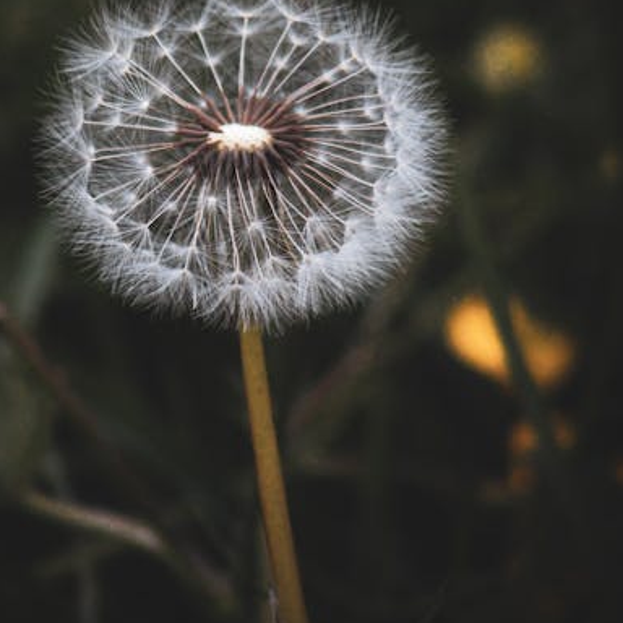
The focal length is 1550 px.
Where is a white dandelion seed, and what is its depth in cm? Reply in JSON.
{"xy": [245, 150], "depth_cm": 16.8}
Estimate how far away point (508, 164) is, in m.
0.270
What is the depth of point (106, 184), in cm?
17.3
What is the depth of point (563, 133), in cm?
25.7
